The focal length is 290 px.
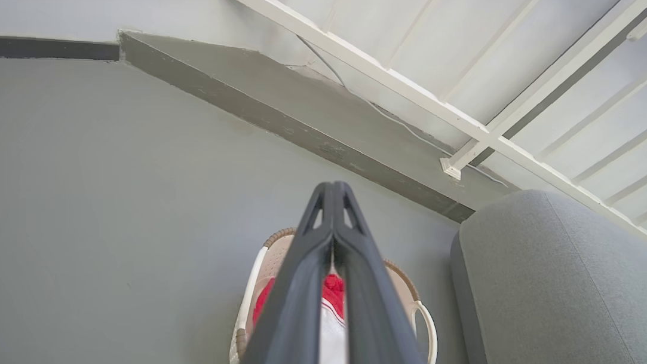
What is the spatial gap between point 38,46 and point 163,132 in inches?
12.25

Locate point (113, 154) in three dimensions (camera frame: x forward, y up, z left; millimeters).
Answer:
(544, 53, 402)

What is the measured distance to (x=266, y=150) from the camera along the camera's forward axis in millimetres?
746

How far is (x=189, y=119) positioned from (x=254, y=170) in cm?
19.7

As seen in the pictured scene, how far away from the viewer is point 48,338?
356mm

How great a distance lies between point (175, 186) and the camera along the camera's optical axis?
0.568 metres

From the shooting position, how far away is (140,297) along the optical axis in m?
0.432

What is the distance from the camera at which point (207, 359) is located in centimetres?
42.8

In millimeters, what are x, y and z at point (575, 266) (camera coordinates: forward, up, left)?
(480, -142, -422)

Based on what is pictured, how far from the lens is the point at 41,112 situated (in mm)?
524

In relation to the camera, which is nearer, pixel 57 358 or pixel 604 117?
pixel 57 358

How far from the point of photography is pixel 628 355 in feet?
1.229

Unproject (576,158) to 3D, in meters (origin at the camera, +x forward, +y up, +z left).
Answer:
(0.933, 0.076, -0.828)

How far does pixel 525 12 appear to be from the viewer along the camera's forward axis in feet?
2.135

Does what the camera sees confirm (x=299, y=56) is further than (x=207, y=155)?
Yes

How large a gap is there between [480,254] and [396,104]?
606 millimetres

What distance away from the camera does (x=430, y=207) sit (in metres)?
0.917

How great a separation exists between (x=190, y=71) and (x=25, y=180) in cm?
40.0

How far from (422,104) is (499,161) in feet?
1.768

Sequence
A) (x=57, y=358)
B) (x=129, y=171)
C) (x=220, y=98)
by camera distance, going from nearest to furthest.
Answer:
(x=57, y=358) → (x=129, y=171) → (x=220, y=98)

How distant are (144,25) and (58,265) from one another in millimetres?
555

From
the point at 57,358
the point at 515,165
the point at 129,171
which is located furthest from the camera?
the point at 515,165

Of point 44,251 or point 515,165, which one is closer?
point 44,251
